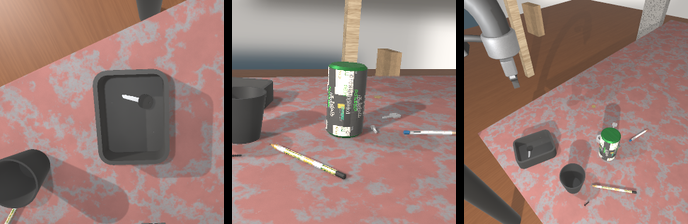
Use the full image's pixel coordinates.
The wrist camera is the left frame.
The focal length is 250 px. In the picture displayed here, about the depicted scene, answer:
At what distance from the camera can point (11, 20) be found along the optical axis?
1188 millimetres

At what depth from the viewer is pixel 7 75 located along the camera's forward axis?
1237mm

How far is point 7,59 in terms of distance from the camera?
122.3cm

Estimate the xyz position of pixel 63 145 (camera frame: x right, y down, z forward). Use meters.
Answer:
(-0.080, 0.060, 0.440)

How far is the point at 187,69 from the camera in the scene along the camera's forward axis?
386 millimetres

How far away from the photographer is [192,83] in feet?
1.274

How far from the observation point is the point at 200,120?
39.7cm

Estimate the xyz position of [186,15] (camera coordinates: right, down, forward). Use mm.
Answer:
(116, -147, 373)

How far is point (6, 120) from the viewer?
0.447 metres

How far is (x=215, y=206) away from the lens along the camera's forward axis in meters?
0.419

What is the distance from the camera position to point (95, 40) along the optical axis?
114.7 centimetres
